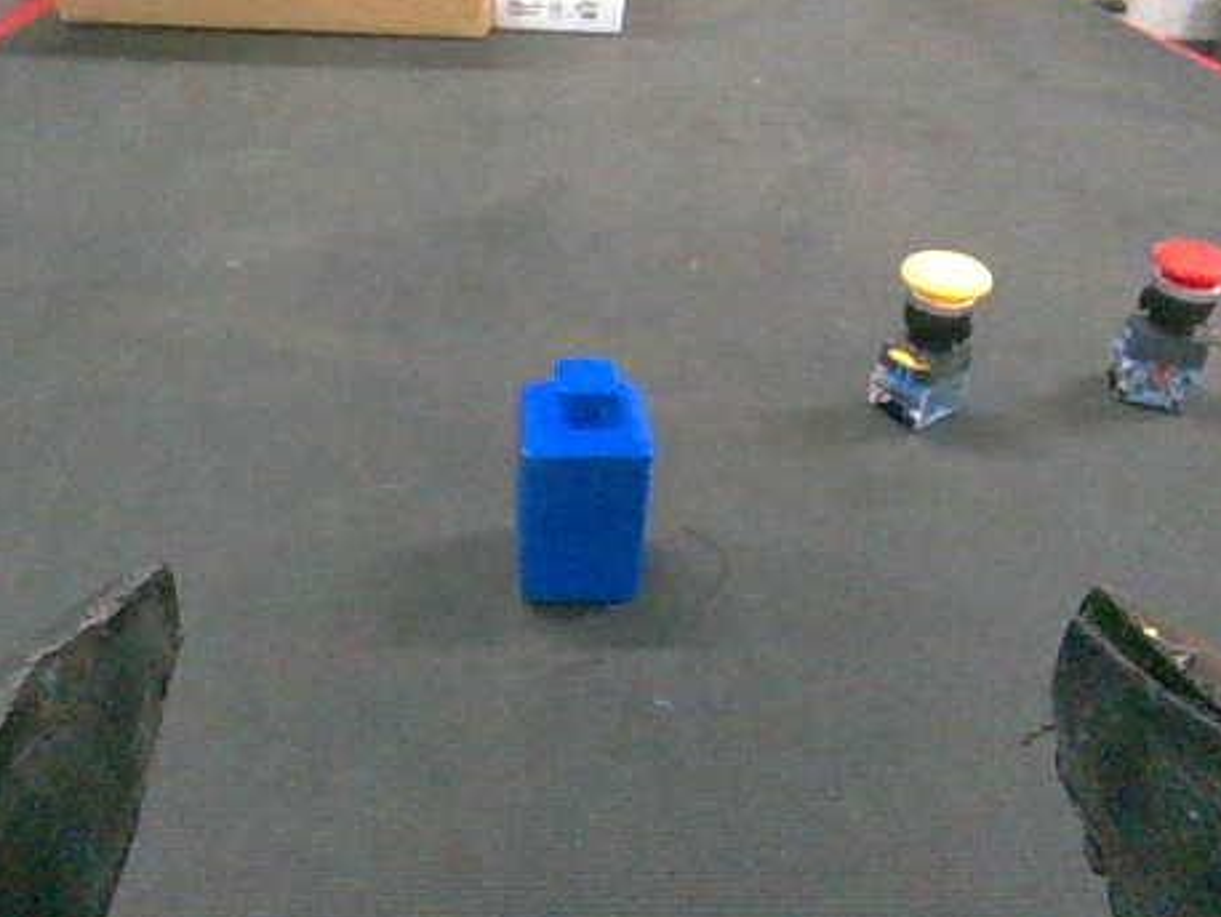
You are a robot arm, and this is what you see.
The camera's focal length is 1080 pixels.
(1) How long is the end blue bin at (585, 473) physically?
A: 9.3 cm
B: 5.0 cm
Solution: A
(2) the depth at the end blue bin at (585, 473)?
A: 37.6 cm
B: 18.5 cm
Solution: A
(3) How much jaw opening does the end blue bin at (585, 473) require?
A: 1.2 cm
B: 4.6 cm
C: 2.3 cm
D: 0.6 cm
Solution: B
